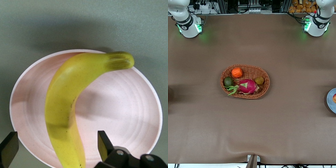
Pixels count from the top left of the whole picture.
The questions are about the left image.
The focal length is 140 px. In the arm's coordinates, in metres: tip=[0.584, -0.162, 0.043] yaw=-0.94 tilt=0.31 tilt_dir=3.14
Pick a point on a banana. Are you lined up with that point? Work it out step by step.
Banana: pixel (69, 115)
Going straight down, the gripper lands at: (58, 133)
Offset right in the picture ~ 0.014 m
Offset up in the picture ~ 0.022 m
Picture right, in the arm's axes = (cos(yaw), sin(yaw)) = (cos(-0.94), sin(-0.94)) = (0.590, -0.808)
Picture up, in the arm's axes = (-sin(yaw), cos(yaw)) = (0.808, 0.590)
Move = offset right * picture right + offset up * picture up = 0.014 * (0.590, -0.808) + 0.022 * (0.808, 0.590) = (0.026, 0.002) m
Goal = tip + move = (0.584, -0.162) + (0.026, 0.002) = (0.610, -0.160) m
Distance to move = sqrt(0.026**2 + 0.002**2) = 0.026 m
Lined up (within 0.02 m)? 0.026 >= 0.02, so no
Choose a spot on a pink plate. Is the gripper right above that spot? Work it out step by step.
Pink plate: pixel (129, 108)
Going straight down, the gripper lands at: (58, 133)
Offset right in the picture ~ 0.087 m
Offset up in the picture ~ 0.021 m
Picture right, in the arm's axes = (cos(yaw), sin(yaw)) = (cos(-0.94), sin(-0.94)) = (0.590, -0.808)
Picture up, in the arm's axes = (-sin(yaw), cos(yaw)) = (0.808, 0.590)
Move = offset right * picture right + offset up * picture up = 0.087 * (0.590, -0.808) + 0.021 * (0.808, 0.590) = (0.068, -0.058) m
Goal = tip + move = (0.584, -0.162) + (0.068, -0.058) = (0.652, -0.220) m
Distance to move = sqrt(0.068**2 + (-0.058)**2) = 0.089 m
Lined up (within 0.02 m)? 0.089 >= 0.02, so no
